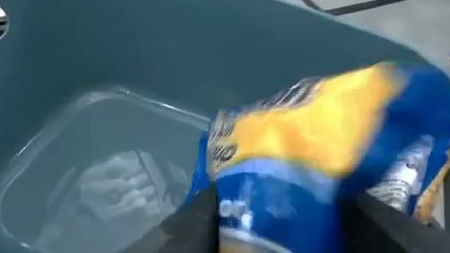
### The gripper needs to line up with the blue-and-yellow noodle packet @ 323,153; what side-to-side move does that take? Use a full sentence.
The lateral move that lines the hand up with the blue-and-yellow noodle packet @ 323,153 is 0.4 inches to the right.

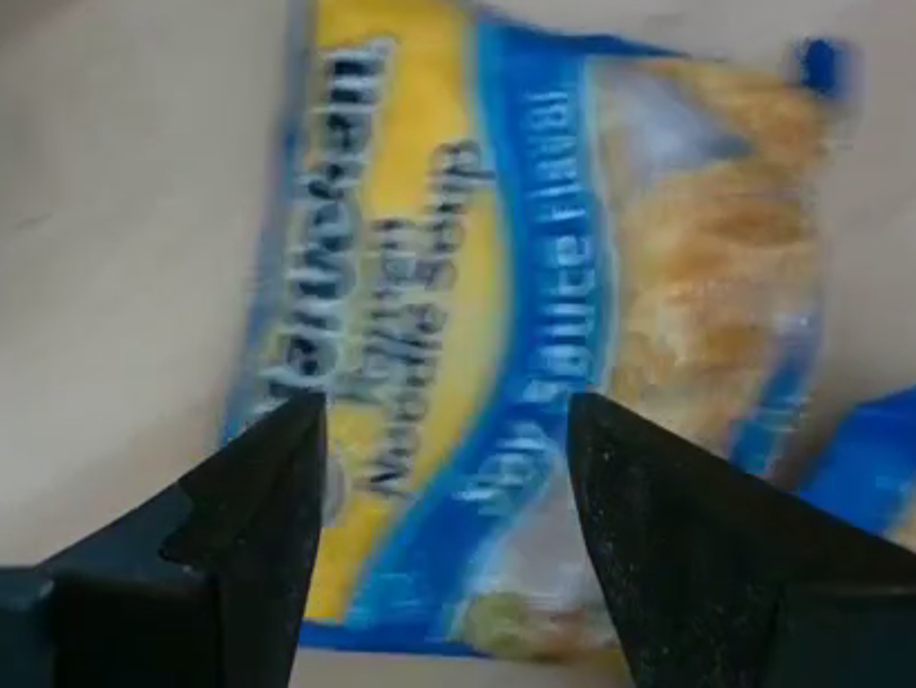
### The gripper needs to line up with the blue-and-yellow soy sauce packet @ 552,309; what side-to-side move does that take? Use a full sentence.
The lateral move that lines the hand up with the blue-and-yellow soy sauce packet @ 552,309 is 0.9 inches to the right.

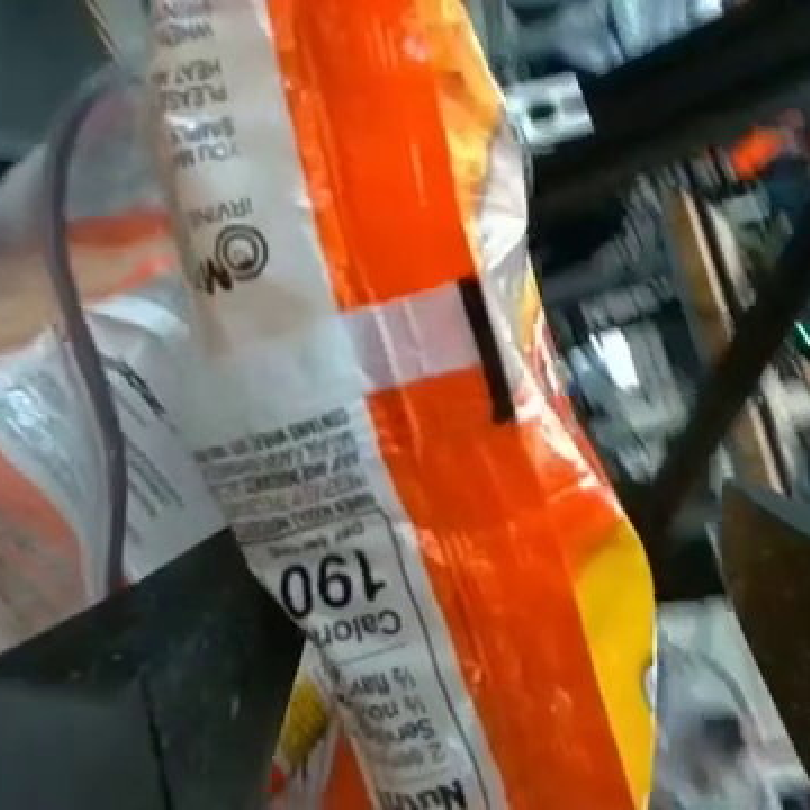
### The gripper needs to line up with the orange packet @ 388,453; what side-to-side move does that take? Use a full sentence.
The lateral move that lines the hand up with the orange packet @ 388,453 is 0.6 inches to the left.

